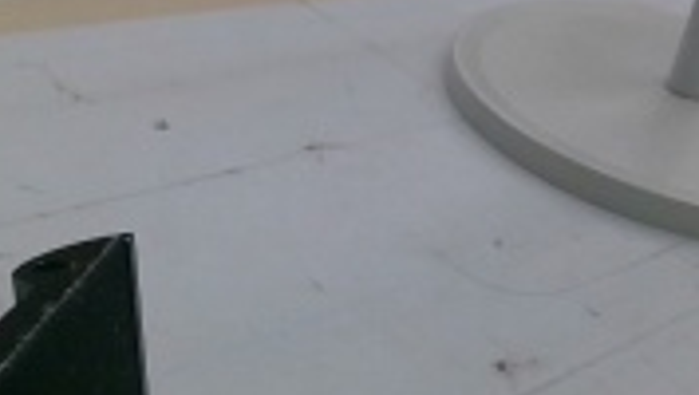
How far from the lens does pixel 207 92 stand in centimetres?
34.2

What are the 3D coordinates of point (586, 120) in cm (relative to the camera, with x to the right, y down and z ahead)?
(9.5, -3.0, 34.1)

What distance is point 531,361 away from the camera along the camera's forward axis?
9.14 inches

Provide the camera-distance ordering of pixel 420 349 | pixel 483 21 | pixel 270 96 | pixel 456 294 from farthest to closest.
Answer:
pixel 483 21, pixel 270 96, pixel 456 294, pixel 420 349

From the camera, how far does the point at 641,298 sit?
0.867 feet

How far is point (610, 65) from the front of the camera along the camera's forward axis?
39.6 cm

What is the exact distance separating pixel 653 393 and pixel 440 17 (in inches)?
10.67

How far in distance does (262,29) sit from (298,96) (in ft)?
0.222

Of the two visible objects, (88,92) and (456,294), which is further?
(88,92)

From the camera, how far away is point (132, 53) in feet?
1.200

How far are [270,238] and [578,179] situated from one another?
0.118 metres

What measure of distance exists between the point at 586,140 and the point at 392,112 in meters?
0.078

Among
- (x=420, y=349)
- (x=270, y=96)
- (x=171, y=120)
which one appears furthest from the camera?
(x=270, y=96)

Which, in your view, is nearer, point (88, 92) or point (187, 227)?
point (187, 227)

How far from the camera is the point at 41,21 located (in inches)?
14.93

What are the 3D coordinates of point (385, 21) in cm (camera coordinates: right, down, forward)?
(1.8, -8.8, 43.7)

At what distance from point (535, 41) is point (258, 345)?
0.239m

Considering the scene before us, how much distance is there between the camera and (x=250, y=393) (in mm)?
209

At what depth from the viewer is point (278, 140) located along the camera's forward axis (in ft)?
1.042

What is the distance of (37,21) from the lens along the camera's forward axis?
0.379m

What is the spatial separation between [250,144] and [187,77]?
0.193ft

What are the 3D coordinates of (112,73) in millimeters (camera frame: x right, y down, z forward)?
(-94, -49, 347)
